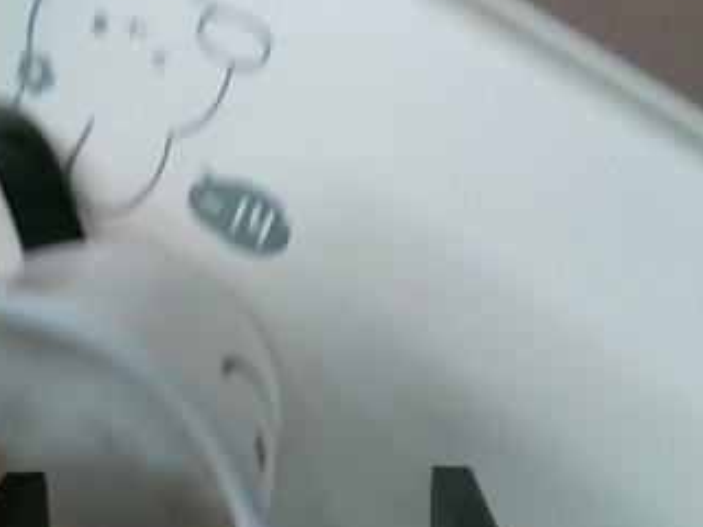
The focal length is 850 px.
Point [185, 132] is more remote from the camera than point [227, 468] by seventy-five millimetres.
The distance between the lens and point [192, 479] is two hundred twenty-three millimetres.
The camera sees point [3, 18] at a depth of two hundred three millimetres.
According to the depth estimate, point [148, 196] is two hundred thirteen millimetres from the camera.
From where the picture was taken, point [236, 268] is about two hundred seventeen millimetres away.
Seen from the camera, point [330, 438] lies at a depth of two hundred twenty-seven millimetres.
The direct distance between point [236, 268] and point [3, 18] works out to eighty-six millimetres.
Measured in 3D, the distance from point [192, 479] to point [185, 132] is eighty-nine millimetres.
